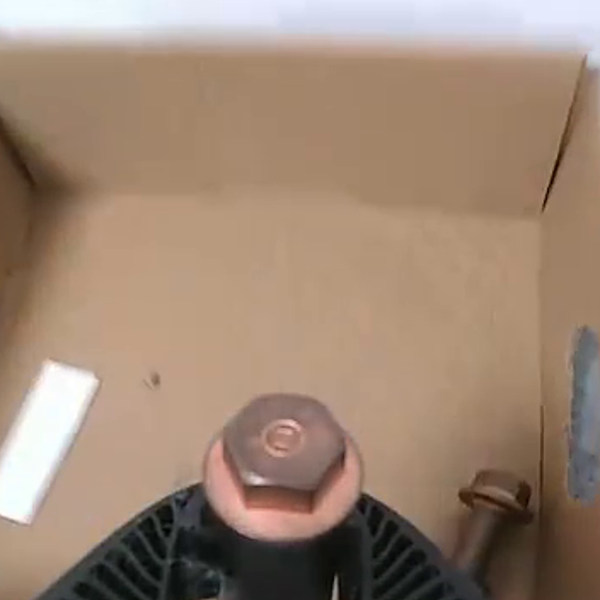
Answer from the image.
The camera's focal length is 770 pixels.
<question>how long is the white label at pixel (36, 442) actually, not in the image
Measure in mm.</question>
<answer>50 millimeters</answer>
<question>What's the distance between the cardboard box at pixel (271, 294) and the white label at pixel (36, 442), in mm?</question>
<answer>88 millimeters</answer>
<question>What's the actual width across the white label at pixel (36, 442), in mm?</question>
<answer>20 millimeters</answer>
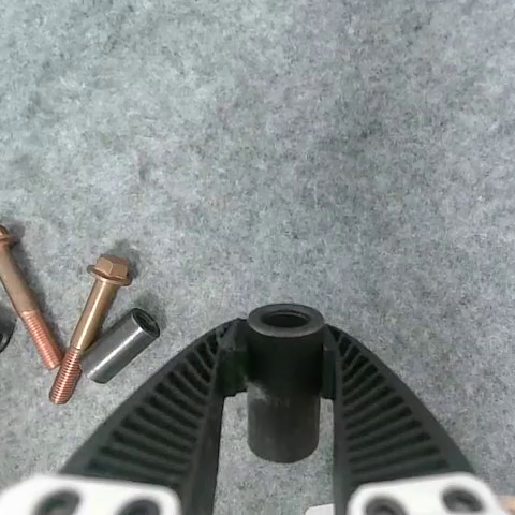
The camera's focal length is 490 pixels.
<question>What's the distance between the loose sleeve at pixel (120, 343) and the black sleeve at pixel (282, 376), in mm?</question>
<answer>122 millimeters</answer>
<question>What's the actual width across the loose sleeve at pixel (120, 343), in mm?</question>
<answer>17 millimeters</answer>
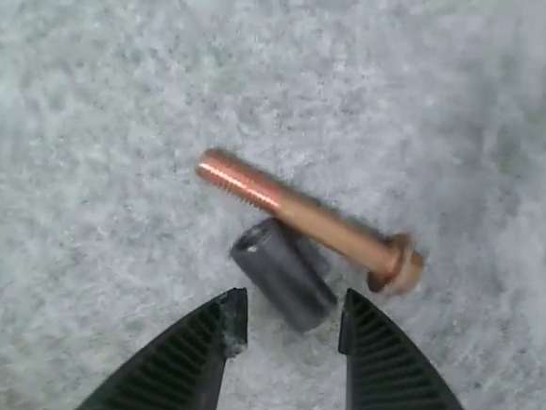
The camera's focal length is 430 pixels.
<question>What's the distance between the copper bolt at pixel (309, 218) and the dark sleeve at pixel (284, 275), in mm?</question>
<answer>19 millimeters</answer>
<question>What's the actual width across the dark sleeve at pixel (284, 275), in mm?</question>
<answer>18 millimeters</answer>
